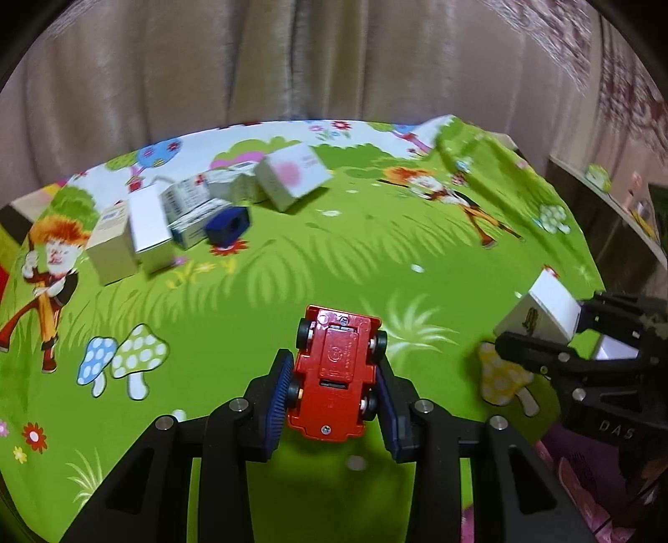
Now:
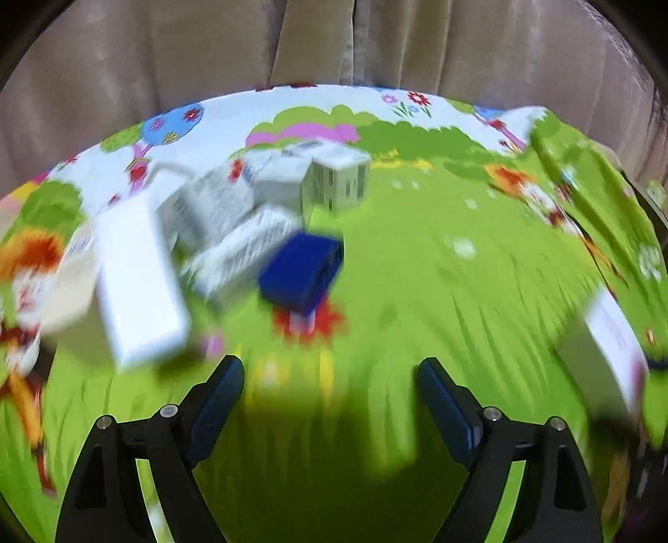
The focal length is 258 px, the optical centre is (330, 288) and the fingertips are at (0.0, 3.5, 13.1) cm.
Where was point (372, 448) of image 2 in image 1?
[247, 295]
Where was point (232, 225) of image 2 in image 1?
[196, 206]
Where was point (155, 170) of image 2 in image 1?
[153, 180]
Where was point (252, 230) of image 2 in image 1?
[206, 207]
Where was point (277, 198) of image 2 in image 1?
[221, 193]
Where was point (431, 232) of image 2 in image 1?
[311, 207]
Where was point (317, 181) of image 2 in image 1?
[244, 184]
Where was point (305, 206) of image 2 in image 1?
[236, 197]
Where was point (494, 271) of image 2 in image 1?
[348, 222]
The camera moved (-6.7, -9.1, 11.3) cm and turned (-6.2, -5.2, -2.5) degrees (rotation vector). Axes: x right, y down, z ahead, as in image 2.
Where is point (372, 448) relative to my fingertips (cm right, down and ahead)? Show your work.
In image 1: (247, 295)
Lens distortion: too large to triangulate
Depth by eye ≈ 9.5 cm
Right of the camera ≈ 1.8 cm
Down from the camera ≈ 7.0 cm
From the fingertips = (right, down, depth) − fingertips = (1.8, 7.0, 9.5) − (0.0, 3.5, 13.1) = (1.8, 3.5, -3.6) cm
Between the fingers? no
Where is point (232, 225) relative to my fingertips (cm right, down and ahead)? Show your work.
In image 1: (196, 206)
Lens distortion: too large to triangulate
Depth by eye ≈ 14.7 cm
Right of the camera ≈ -6.0 cm
Down from the camera ≈ -3.8 cm
From the fingertips = (right, down, depth) − fingertips = (-6.0, -3.8, 14.7) − (0.0, 3.5, 13.1) = (-6.0, -7.3, 1.6) cm
Between the fingers? no
